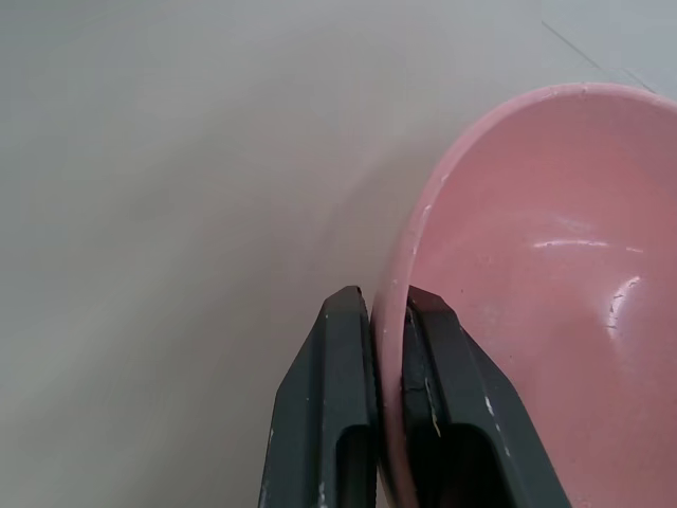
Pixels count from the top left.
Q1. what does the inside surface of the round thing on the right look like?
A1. it's smooth and glossy, with a few bright white reflections.

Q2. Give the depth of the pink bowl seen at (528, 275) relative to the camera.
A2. about 0.124 m

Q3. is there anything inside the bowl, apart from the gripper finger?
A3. no, it looks empty

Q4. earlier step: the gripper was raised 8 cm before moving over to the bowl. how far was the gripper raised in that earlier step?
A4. 8 cm

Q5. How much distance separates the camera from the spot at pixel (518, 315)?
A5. about 0.123 m

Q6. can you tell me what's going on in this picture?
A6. a dark gripper has its two fingers on either side of the rim of a pink bowl, above a plain pale grey surface.

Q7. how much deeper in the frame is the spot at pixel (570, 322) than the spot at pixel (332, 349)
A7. about 0.062 m

